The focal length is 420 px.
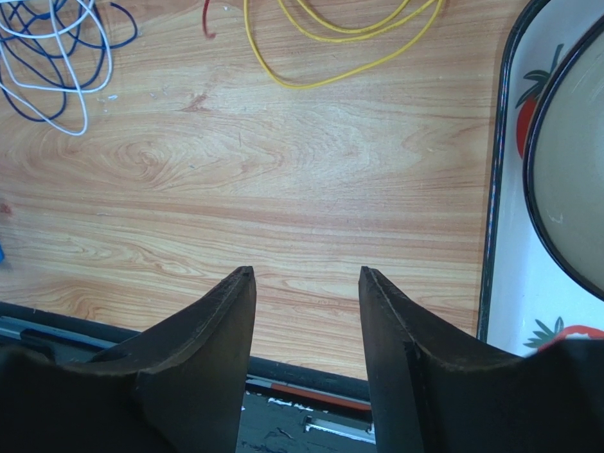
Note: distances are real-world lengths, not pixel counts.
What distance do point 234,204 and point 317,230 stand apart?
64mm

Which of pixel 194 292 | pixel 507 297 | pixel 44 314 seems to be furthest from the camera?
pixel 44 314

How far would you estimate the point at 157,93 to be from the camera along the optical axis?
0.287 m

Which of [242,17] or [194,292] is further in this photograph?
[194,292]

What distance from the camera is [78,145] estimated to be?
336mm

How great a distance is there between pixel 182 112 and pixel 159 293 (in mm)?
162

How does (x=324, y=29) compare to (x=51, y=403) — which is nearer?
(x=51, y=403)

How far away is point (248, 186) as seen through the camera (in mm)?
285

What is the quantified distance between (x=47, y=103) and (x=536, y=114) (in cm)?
34.8

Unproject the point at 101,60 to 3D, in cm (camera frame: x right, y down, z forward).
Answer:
(-14.3, -11.9, 29.5)

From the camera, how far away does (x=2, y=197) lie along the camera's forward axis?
40.2cm

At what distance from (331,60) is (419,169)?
0.079m

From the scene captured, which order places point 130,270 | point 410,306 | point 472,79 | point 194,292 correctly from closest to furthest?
point 410,306, point 472,79, point 194,292, point 130,270

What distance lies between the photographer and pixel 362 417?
324 millimetres

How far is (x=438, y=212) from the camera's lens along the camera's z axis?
24.0 cm

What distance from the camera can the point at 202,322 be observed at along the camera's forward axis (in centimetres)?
9.3

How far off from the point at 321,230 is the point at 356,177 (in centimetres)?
4.4

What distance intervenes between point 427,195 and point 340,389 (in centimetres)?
18.2

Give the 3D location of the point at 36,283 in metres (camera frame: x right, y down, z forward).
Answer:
(-0.276, 0.059, 0.431)

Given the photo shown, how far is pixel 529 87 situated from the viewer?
0.191 meters

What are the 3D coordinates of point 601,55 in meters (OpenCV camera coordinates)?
(0.107, -0.061, 0.145)

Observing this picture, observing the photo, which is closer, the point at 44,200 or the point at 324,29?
the point at 324,29

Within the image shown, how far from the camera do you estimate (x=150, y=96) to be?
0.954ft
